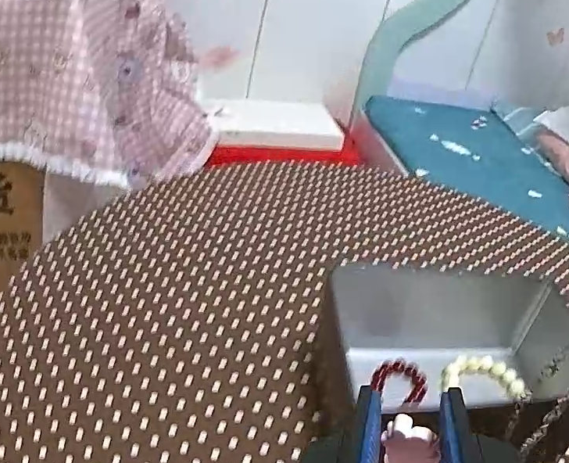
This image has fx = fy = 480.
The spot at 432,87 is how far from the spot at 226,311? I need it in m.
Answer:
1.590 m
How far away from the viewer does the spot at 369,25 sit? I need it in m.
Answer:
1.528 m
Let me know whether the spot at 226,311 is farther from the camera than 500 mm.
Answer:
nope
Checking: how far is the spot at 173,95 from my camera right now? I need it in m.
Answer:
1.306 m
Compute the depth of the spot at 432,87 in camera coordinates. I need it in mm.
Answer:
1677 mm
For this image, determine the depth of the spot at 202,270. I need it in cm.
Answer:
34.7 cm
